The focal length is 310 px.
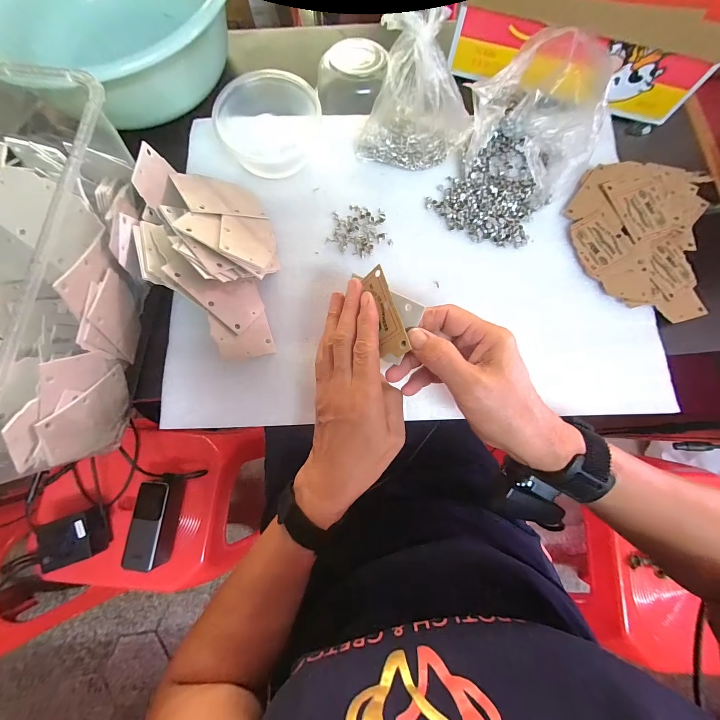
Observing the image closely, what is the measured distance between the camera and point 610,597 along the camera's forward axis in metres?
0.55

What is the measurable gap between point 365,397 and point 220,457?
0.47 m

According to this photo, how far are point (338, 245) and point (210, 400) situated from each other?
21.3cm

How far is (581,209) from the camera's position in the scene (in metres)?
0.35

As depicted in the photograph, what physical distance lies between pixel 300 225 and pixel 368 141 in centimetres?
12.8

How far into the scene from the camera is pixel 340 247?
1.133ft

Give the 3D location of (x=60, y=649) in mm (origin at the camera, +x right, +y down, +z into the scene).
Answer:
(-884, 855, 915)

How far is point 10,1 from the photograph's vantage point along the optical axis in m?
0.35

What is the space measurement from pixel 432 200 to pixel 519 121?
0.14 metres

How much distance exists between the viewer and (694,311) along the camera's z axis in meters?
0.34

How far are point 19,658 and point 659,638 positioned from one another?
160.6cm

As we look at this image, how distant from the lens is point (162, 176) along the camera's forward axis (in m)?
0.29

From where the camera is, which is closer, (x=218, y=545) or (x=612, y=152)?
(x=612, y=152)

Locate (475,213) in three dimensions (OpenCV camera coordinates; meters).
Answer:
(0.130, -0.165, 0.349)

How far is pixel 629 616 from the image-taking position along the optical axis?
52.7cm

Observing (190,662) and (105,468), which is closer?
(190,662)

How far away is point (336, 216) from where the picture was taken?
35.3 centimetres

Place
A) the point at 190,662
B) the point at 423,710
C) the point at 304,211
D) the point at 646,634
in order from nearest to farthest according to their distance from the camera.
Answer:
the point at 423,710
the point at 190,662
the point at 304,211
the point at 646,634

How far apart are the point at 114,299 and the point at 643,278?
52.6cm

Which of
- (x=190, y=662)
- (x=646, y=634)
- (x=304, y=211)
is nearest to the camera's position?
(x=190, y=662)

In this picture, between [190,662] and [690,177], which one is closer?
[190,662]

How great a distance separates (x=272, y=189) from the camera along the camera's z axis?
354 mm

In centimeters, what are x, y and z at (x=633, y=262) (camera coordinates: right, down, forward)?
(29.8, -10.6, 33.8)
